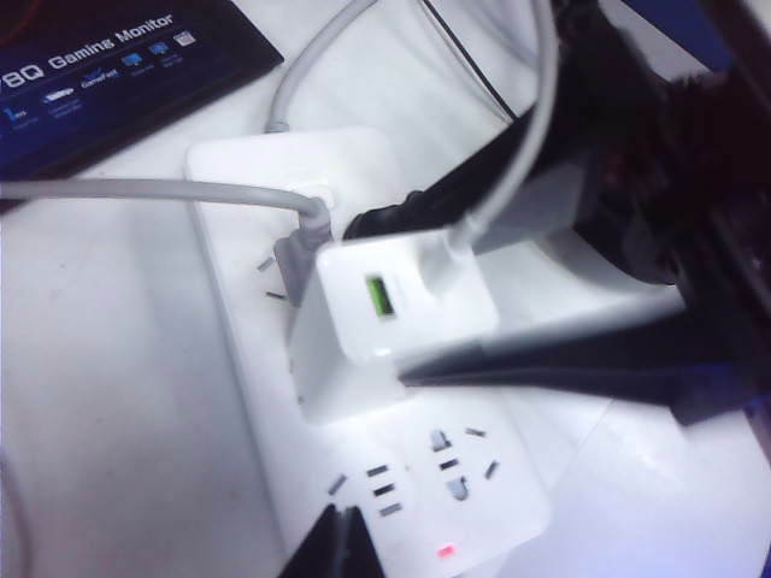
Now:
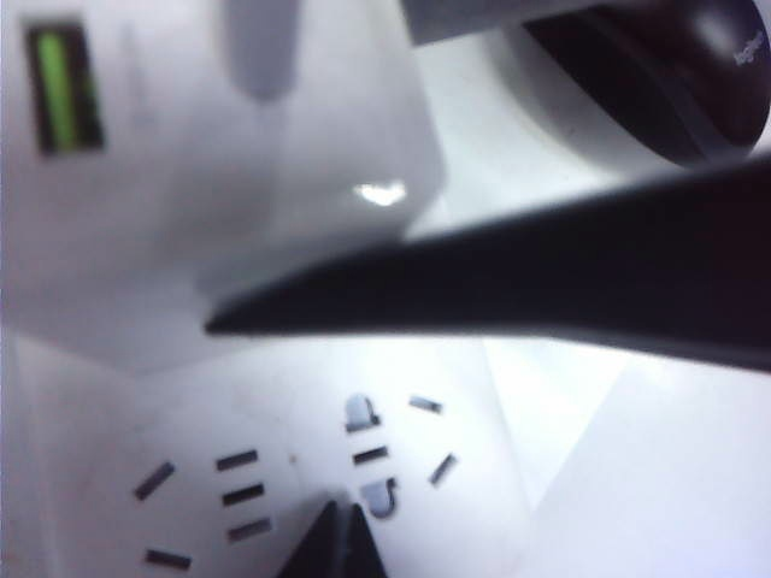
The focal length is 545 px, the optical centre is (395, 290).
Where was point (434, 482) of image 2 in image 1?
[487, 476]
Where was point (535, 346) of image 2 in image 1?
[545, 411]
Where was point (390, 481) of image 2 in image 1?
[462, 477]
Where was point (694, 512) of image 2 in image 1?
[655, 529]
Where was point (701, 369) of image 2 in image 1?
[656, 434]
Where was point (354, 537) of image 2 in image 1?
on the gripper
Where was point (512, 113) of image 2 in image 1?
[526, 263]
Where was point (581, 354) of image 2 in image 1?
[575, 418]
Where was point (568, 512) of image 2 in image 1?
[569, 520]
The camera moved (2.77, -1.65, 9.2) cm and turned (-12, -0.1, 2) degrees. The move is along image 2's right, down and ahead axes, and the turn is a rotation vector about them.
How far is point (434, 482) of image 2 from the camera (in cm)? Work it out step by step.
Same point in image 1: (487, 476)
Lens distortion: small
Without the rotation = (487, 476) rotated by (12, 0.1, -2) degrees = (488, 352)
Parallax in y = 352 - 482 = -130 px
Pixels from centre = 352 - 290 = 62 px
Depth = (focal length * move down - pixels from centre * move ahead) / parallax = (545 * (-1.65) - 62 * 9.2) / (-130) = (-899.25 - 570.4) / (-130) = -1469.65 / (-130) = 11.3 cm
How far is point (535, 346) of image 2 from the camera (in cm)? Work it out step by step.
Same point in image 1: (545, 411)
Lens distortion: small
Without the rotation = (545, 411) rotated by (12, 0.1, -2) degrees = (545, 290)
Parallax in y = 290 - 346 = -56 px
Pixels from centre = 290 - 290 = 0 px
Depth = (focal length * move down - pixels from centre * move ahead) / parallax = (545 * (-1.65) - 0 * 9.2) / (-56) = (-899.25 - 0) / (-56) = -899.25 / (-56) = 16.1 cm
